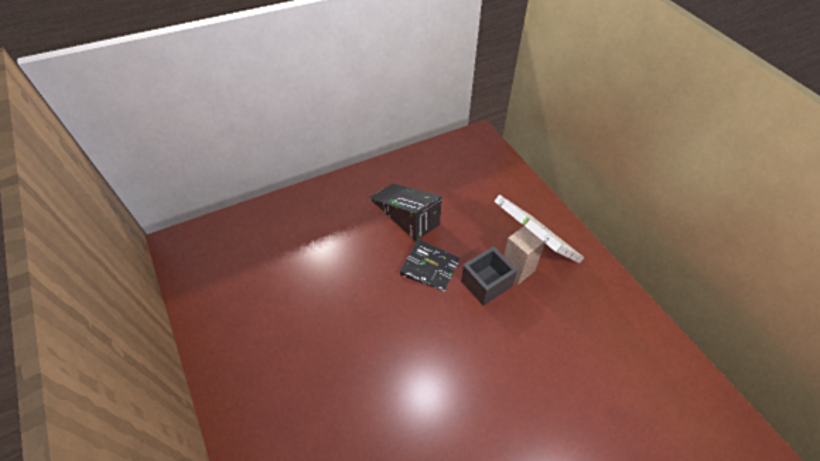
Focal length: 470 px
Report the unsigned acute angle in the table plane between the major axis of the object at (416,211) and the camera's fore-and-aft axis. 39 degrees.
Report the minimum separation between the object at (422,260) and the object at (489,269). 2.5 cm.
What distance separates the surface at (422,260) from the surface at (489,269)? 16.3 cm.
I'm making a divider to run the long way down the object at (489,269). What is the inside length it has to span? 7.3 cm.
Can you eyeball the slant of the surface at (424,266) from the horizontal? 9 degrees.
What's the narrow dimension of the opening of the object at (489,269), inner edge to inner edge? 6.6 cm.
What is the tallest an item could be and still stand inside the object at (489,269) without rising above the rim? 6.1 cm.
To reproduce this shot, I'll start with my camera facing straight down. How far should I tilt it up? 39 degrees.
